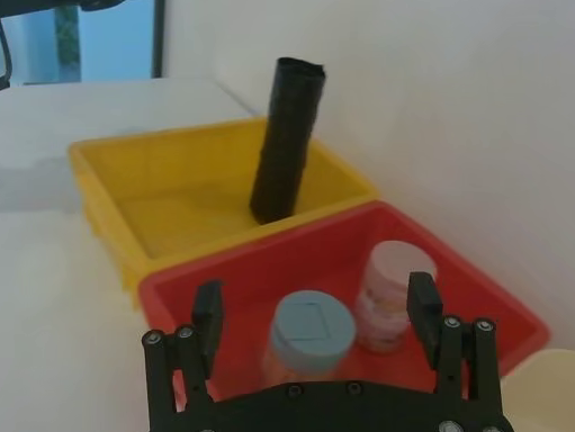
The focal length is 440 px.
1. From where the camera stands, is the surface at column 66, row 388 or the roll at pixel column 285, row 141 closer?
The surface at column 66, row 388.
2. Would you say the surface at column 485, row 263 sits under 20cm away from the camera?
No.
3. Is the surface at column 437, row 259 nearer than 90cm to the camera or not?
Yes.
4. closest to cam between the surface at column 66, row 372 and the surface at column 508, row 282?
The surface at column 66, row 372.
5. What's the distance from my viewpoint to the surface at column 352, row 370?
About 34.0cm.
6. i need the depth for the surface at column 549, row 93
About 33.6cm.
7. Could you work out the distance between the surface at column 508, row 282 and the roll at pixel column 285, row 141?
About 24.0cm.
